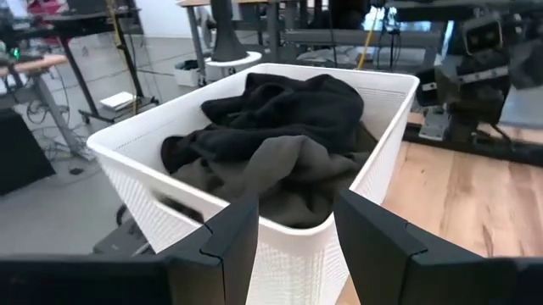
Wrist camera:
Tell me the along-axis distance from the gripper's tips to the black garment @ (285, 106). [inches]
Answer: roughly 9.5 inches
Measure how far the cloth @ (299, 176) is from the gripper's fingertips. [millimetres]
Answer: roughly 165 millimetres
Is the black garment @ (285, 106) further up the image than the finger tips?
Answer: yes
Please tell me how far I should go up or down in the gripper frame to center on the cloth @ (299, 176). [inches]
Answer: 2.3 inches down
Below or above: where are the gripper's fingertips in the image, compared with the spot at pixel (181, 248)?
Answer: above
